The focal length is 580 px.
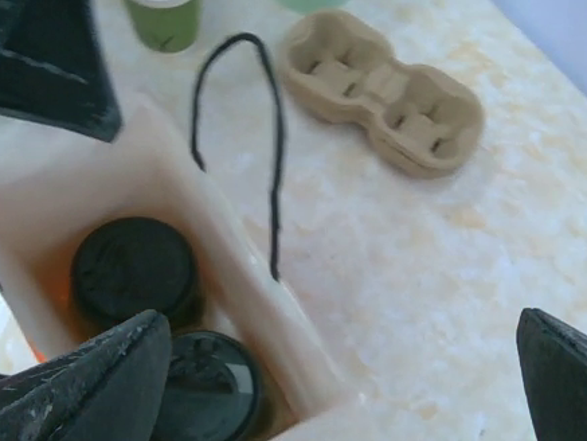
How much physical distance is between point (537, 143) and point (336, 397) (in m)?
0.485

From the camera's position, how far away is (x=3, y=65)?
242 millimetres

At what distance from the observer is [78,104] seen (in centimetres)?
27.2

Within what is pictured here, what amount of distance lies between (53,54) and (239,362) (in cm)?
24.0

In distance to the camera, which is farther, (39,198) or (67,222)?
(67,222)

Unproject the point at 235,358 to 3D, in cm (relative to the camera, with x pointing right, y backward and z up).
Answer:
(-3.9, -41.4, -9.7)

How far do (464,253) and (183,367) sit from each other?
0.328 meters

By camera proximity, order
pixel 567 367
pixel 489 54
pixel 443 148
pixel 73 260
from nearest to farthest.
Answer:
1. pixel 567 367
2. pixel 73 260
3. pixel 443 148
4. pixel 489 54

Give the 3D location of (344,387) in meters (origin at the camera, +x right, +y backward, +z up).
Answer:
(0.027, -0.297, -0.086)

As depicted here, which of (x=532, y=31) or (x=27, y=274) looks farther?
(x=532, y=31)

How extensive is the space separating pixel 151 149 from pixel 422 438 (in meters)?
0.359

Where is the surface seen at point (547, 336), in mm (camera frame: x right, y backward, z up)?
(55, -120, -25)

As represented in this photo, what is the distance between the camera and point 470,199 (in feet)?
2.056

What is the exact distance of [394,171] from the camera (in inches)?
24.72

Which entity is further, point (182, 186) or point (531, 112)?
point (531, 112)

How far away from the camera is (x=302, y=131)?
0.632 meters

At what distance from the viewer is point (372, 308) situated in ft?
1.876

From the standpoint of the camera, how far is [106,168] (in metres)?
0.394

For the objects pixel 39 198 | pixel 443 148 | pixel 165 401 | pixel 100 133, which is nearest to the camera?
pixel 100 133

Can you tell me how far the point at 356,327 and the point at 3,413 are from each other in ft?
1.628

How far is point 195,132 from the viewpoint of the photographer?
2.009 feet

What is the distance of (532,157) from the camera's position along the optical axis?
0.654 m

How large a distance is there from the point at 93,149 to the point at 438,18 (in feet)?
1.637
